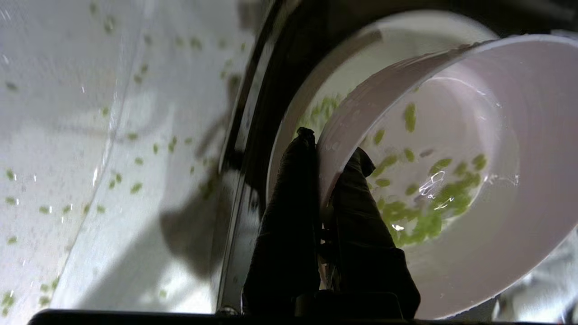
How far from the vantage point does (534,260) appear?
0.153 metres

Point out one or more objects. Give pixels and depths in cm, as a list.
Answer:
- bowl (473, 135): 16.3 cm

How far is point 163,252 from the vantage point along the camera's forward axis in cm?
34.3

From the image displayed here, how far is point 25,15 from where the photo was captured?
0.268m

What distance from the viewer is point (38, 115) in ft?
0.925

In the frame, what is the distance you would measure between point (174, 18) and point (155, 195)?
0.638ft

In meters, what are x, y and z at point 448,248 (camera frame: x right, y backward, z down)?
(0.098, -0.176, 0.050)

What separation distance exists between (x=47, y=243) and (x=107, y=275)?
68 millimetres

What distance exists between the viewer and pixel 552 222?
0.151 m

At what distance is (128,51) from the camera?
0.301 metres

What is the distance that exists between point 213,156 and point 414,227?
0.241 meters

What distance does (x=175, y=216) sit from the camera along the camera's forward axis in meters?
0.342

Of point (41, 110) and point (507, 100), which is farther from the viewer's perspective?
point (41, 110)

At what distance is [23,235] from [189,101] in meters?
0.215

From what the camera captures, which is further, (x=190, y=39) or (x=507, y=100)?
(x=190, y=39)

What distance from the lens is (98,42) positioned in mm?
291

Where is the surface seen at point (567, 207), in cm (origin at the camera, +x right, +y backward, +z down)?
(14.2, -14.5, 2.1)

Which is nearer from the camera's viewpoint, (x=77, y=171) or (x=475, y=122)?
(x=475, y=122)
